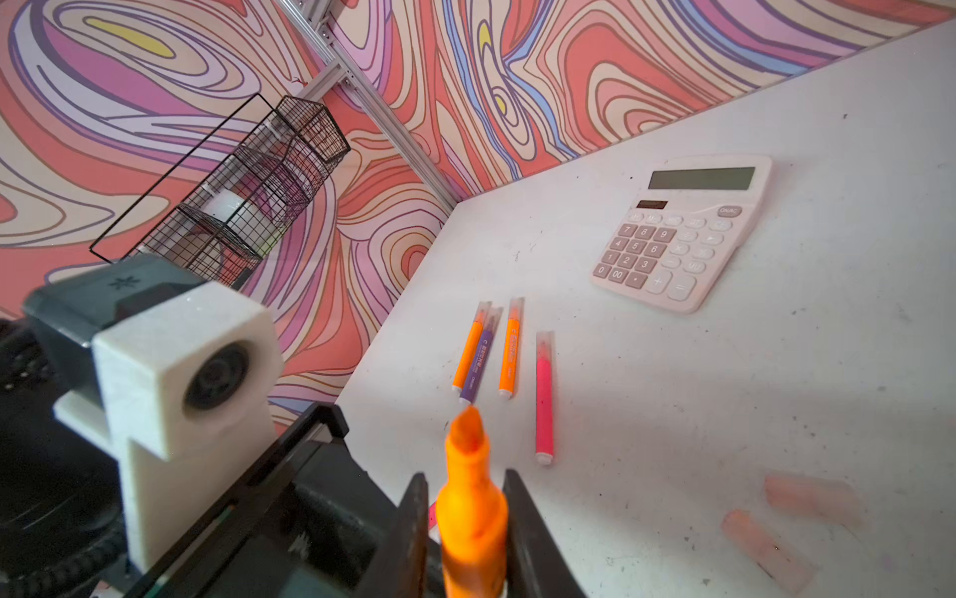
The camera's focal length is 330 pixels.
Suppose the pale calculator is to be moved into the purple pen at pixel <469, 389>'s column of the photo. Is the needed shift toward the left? yes
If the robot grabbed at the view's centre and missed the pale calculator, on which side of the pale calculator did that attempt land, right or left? left
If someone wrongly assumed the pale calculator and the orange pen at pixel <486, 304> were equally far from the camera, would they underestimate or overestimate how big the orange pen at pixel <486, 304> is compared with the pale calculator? underestimate
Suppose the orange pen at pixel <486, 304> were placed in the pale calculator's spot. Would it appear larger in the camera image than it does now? yes
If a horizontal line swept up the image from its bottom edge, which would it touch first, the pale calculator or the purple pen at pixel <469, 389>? the purple pen
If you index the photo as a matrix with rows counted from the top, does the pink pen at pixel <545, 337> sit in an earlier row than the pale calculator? no
